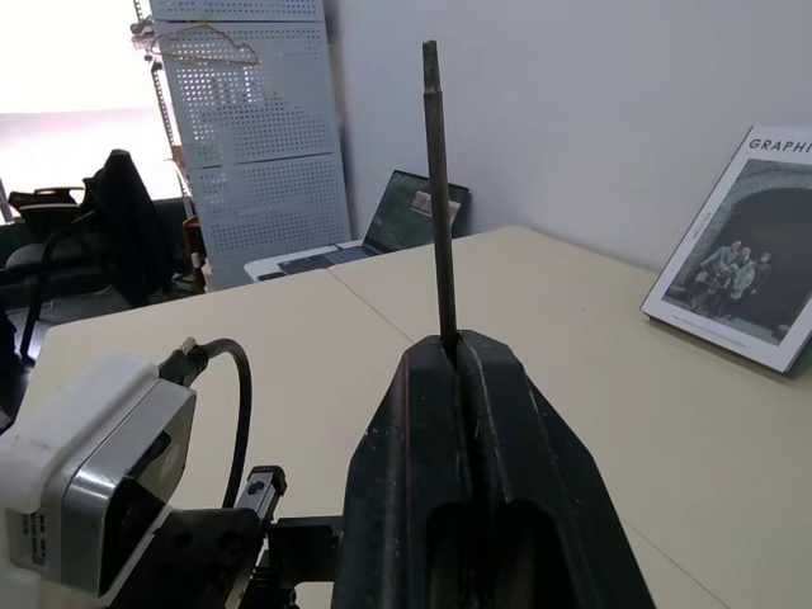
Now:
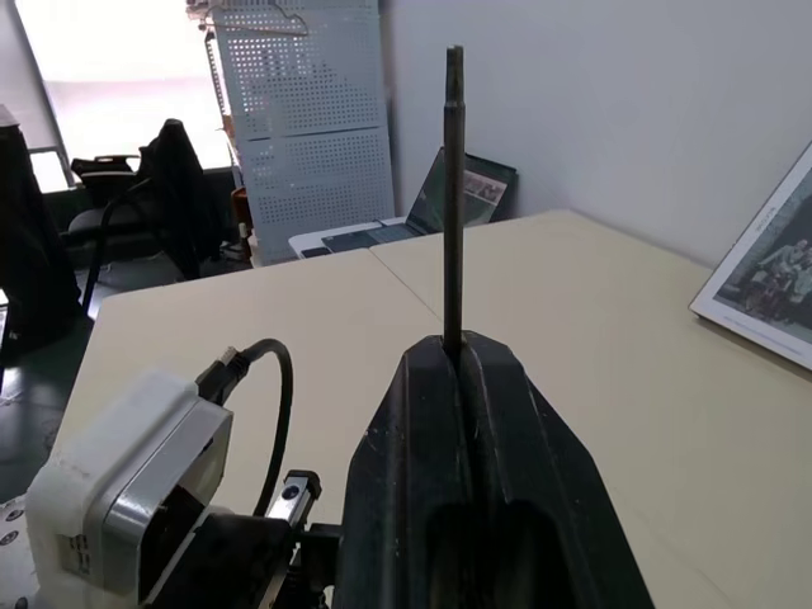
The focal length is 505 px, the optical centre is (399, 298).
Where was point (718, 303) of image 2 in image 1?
[667, 304]
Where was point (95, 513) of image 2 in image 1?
[54, 486]
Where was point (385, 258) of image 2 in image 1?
[344, 277]
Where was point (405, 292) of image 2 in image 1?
[365, 308]
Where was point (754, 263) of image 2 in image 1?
[696, 263]
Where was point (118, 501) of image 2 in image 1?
[79, 474]
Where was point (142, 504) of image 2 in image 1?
[105, 475]
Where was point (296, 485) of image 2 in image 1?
[260, 480]
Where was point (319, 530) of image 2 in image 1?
[289, 523]
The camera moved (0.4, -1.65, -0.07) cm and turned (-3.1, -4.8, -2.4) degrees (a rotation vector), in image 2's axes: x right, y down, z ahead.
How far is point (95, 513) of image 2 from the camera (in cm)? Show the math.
In image 1: (54, 486)
Lens distortion: small
Corrected for the turn = (54, 486) rotated by (3.1, 4.8, 2.4) degrees = (112, 434)
Disparity in y = 434 - 513 = -79 px
Pixels from centre = 434 - 298 = 136 px
Depth = (focal length × move down - pixels from centre × move ahead) / disparity = (505 × (-1.65) - 136 × (-0.07)) / (-79) = (-833.25 - (-9.52)) / (-79) = -823.73 / (-79) = 10.4 cm
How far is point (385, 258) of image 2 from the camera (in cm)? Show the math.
In image 1: (344, 277)
Lens distortion: small
Corrected for the turn = (344, 277) rotated by (3.1, 4.8, 2.4) degrees = (388, 248)
Disparity in y = 248 - 258 = -10 px
Pixels from centre = 248 - 298 = -50 px
Depth = (focal length × move down - pixels from centre × move ahead) / disparity = (505 × (-1.65) - (-50) × (-0.07)) / (-10) = (-833.25 - 3.5) / (-10) = -836.75 / (-10) = 83.7 cm
